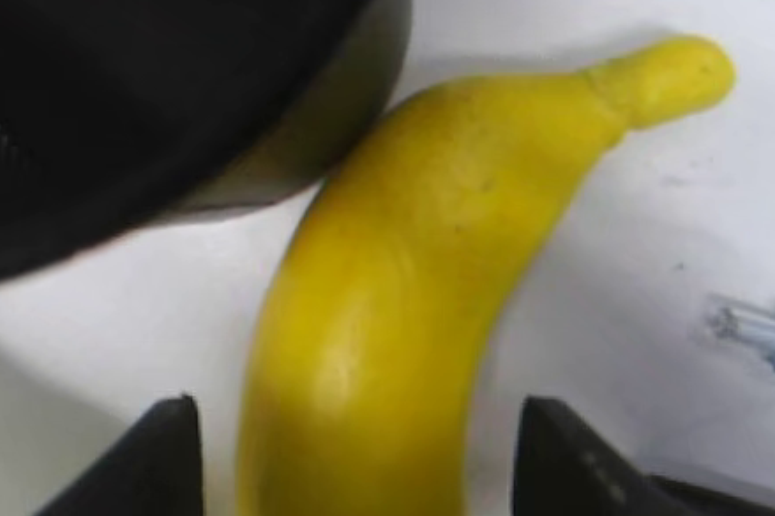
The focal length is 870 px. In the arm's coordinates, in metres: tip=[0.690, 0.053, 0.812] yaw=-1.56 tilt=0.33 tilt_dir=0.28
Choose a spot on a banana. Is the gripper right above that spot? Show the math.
Banana: at (392, 331)
Where the gripper would land: (357, 482)
Gap right in the picture ~ 0.004 m
Gap up in the picture ~ 0.020 m
Picture right, in the arm's axes = (cos(yaw), sin(yaw)) = (cos(-1.56), sin(-1.56)) = (0.011, -1.000)
Picture up, in the arm's axes = (-sin(yaw), cos(yaw)) = (1.000, 0.011)
Move = gap right * picture right + gap up * picture up = 0.004 * (0.011, -1.000) + 0.020 * (1.000, 0.011) = (0.020, -0.004) m
Goal = tip + move = (0.690, 0.053) + (0.020, -0.004) = (0.710, 0.049) m
Length of the move = sqrt(0.020**2 + (-0.004)**2) = 0.02040 m
Lined up (within 0.02 m)? 0.02040 >= 0.02, so no
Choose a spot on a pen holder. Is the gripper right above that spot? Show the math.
Pen holder: at (39, 29)
Where the gripper would land: (357, 482)
Gap right in the picture ~ -0.057 m
Gap up in the picture ~ 0.067 m
Picture right, in the arm's axes = (cos(yaw), sin(yaw)) = (cos(-1.56), sin(-1.56)) = (0.011, -1.000)
Picture up, in the arm's axes = (-sin(yaw), cos(yaw)) = (1.000, 0.011)
Move = gap right * picture right + gap up * picture up = -0.057 * (0.011, -1.000) + 0.067 * (1.000, 0.011) = (0.066, 0.058) m
Goal = tip + move = (0.690, 0.053) + (0.066, 0.058) = (0.756, 0.111) m
Length of the move = sqrt(0.066**2 + 0.058**2) = 0.088 m
Lined up (within 0.02 m)? 0.088 >= 0.02, so no
